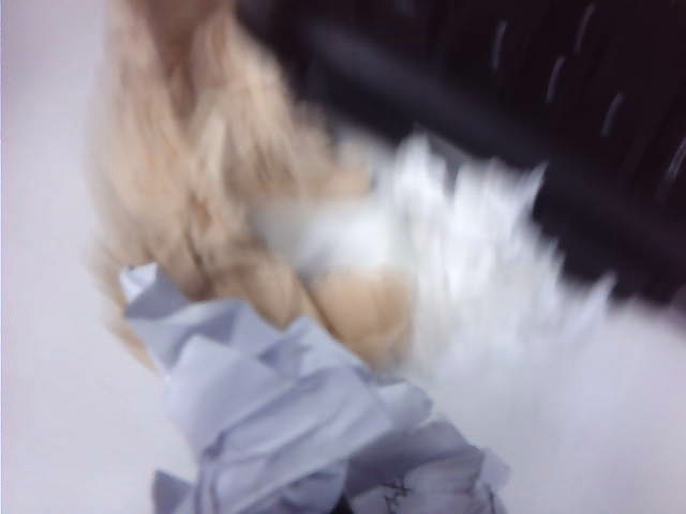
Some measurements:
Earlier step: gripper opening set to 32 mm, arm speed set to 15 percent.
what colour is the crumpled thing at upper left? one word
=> Tan
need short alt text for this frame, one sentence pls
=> Blurry close-up of crumpled tan, white and bluish-grey material on a pale surface beside a dark object with light marks.
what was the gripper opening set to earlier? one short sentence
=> The gripper opening was set to 32 mm.
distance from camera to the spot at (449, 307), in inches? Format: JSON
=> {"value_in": 5.8}
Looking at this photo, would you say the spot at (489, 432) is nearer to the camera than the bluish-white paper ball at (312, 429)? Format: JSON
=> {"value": false}
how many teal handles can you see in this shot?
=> There are zero teal handles in view.
